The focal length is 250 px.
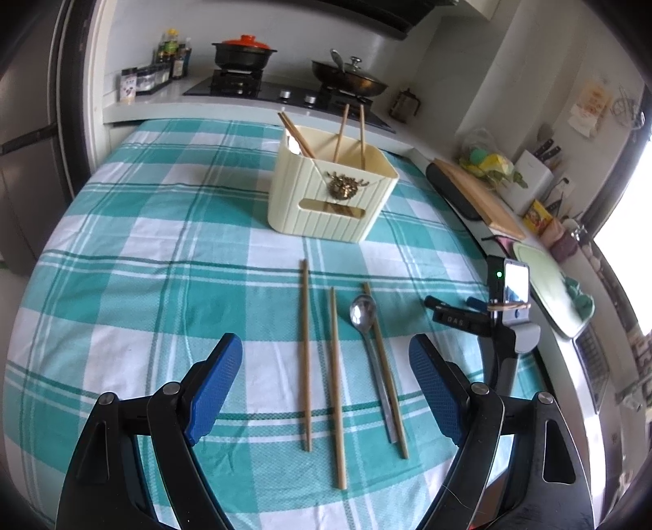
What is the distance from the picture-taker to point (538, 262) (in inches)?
19.40

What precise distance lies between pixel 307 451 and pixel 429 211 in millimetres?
565

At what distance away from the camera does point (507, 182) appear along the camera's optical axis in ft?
2.560

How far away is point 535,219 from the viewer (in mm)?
721

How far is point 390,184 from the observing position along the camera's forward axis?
31.8 cm

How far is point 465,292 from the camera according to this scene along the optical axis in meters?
0.411

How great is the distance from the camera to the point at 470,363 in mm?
309

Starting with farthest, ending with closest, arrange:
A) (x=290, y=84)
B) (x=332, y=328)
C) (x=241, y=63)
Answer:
(x=290, y=84)
(x=241, y=63)
(x=332, y=328)

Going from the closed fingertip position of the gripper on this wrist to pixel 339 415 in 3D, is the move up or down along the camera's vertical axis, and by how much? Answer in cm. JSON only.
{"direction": "down", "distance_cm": 10.6}

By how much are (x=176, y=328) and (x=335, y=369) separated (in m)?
0.171

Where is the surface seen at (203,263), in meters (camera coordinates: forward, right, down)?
(0.284, -0.148, -0.007)

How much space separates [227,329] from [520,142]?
1.153m

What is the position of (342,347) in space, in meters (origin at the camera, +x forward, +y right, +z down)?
(0.272, 0.021, 0.087)

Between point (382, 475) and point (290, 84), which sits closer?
point (382, 475)

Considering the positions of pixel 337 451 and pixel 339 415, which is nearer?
pixel 337 451

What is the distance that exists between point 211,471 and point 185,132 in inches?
26.43

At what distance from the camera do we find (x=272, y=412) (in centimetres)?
20.3

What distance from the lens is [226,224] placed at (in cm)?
33.8

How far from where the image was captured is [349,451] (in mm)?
195

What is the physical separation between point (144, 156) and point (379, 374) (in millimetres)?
578

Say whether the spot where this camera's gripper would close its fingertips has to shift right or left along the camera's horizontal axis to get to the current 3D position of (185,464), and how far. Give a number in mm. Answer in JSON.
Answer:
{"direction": "left", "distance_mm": 36}

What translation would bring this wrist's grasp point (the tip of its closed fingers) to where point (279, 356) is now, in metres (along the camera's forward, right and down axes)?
(0.112, -0.045, 0.053)

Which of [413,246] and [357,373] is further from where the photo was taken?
[413,246]

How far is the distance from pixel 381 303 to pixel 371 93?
865 mm

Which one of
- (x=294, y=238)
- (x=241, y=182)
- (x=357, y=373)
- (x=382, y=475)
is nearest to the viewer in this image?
(x=382, y=475)

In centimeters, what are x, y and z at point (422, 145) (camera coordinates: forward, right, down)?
(84.7, 38.7, -48.8)

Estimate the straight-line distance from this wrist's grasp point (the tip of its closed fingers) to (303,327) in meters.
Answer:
0.147
